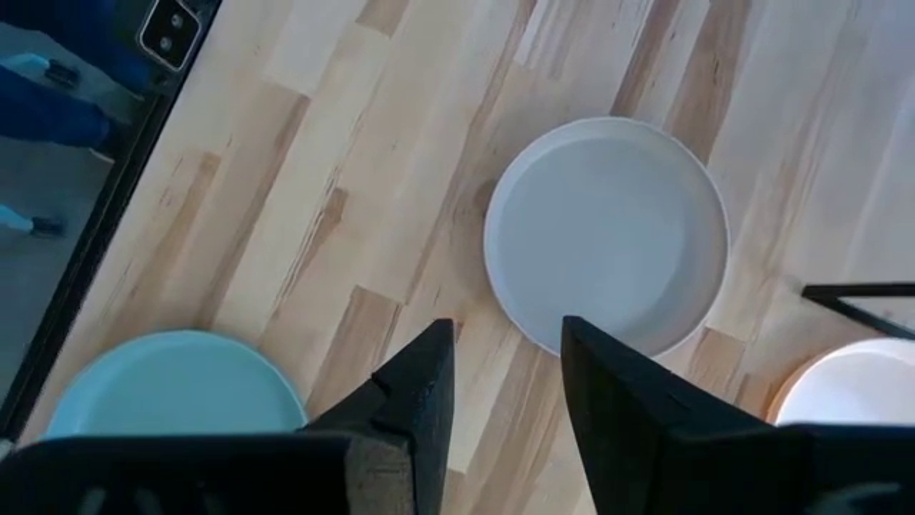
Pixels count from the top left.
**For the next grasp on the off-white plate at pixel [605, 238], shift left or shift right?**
right

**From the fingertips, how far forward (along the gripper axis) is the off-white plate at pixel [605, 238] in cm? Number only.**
25.2

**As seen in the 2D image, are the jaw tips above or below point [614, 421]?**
above

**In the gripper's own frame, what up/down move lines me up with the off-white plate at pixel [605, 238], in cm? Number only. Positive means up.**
-5.8

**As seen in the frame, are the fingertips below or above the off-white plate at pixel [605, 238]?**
below

